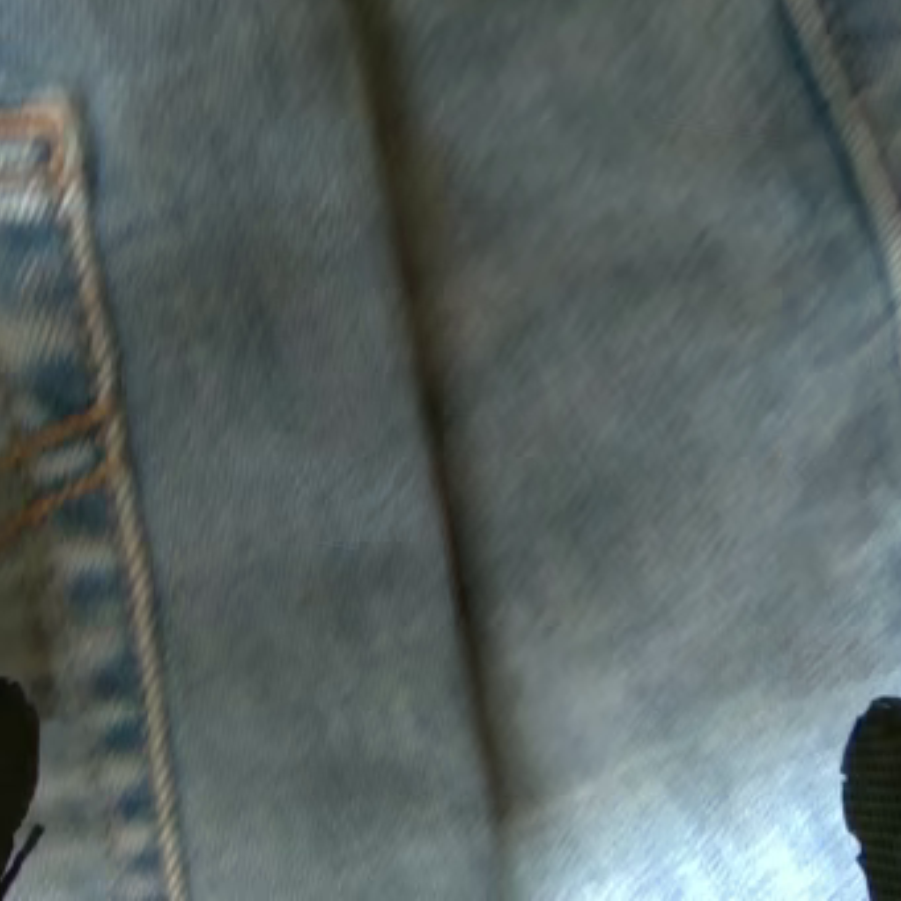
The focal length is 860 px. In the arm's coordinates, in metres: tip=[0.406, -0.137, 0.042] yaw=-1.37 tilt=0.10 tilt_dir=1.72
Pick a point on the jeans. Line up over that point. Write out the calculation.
Jeans: pixel (40, 241)
Going straight down, the gripper lands at: (452, 637)
Offset right in the picture ≈ -0.043 m
Offset up in the picture ≈ 0.051 m
Picture right, in the arm's axes = (cos(yaw), sin(yaw)) = (cos(-1.37), sin(-1.37)) = (0.199, -0.980)
Picture up, in the arm's axes = (-sin(yaw), cos(yaw)) = (0.980, 0.199)
Move = offset right * picture right + offset up * picture up = -0.043 * (0.199, -0.980) + 0.051 * (0.980, 0.199) = (0.041, 0.052) m
New position = tip + move = (0.406, -0.137) + (0.041, 0.052) = (0.447, -0.085) m
Length of the move = sqrt(0.041^2 + 0.052^2) = 0.066 m
Lined up to begin with (within 0.02 m)? 0.066 >= 0.02, so no
